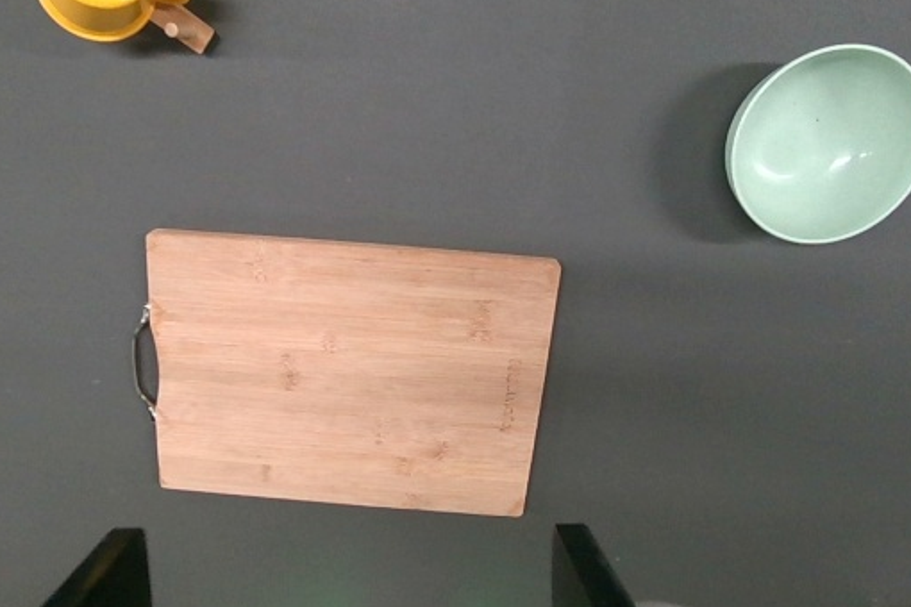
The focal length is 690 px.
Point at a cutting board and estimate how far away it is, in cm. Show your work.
Pixel: (333, 372)
Edges: (157, 358), (542, 388)
Span in the image = √((542 - 157)² + (388 - 358)²) = 386 px
True span ≈ 32.6 cm
Distance = focal length · true span / span in the image = 690 · 32.6 / 386 = 58.3 cm
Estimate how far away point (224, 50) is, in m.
0.516
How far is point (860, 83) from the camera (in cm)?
48.7
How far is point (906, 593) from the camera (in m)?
0.647
